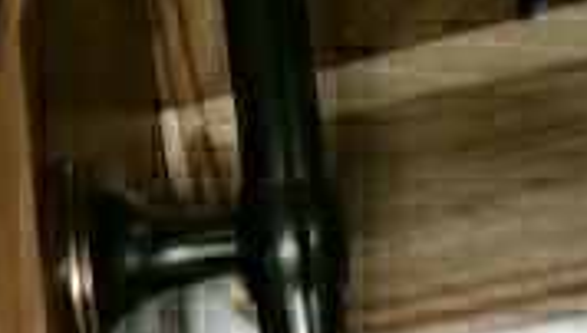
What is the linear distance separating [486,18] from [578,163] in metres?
0.05

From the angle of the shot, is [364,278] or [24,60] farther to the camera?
[364,278]

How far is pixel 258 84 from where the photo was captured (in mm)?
252

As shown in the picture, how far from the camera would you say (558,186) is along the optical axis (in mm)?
301

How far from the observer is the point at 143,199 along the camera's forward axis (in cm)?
25.7

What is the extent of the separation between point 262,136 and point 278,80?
0.01 metres

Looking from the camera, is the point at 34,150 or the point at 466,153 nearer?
the point at 34,150

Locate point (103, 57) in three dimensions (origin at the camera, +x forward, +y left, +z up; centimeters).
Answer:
(28.6, 5.3, 3.0)

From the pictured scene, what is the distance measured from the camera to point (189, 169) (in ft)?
1.06

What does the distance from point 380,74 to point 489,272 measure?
69 millimetres

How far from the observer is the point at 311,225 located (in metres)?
0.25

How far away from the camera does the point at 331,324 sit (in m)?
0.24

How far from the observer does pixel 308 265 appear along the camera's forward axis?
9.60 inches

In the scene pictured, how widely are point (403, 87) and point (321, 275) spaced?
0.293 feet

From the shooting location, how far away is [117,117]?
290 millimetres

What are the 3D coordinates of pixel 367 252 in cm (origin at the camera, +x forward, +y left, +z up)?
(31.2, -2.3, -2.6)

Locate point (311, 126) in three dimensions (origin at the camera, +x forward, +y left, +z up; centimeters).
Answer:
(25.3, -0.5, 1.0)

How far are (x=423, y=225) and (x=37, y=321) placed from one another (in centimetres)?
12.8

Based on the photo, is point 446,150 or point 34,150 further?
point 446,150

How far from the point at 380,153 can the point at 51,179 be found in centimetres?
11.2

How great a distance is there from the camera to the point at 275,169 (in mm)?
249
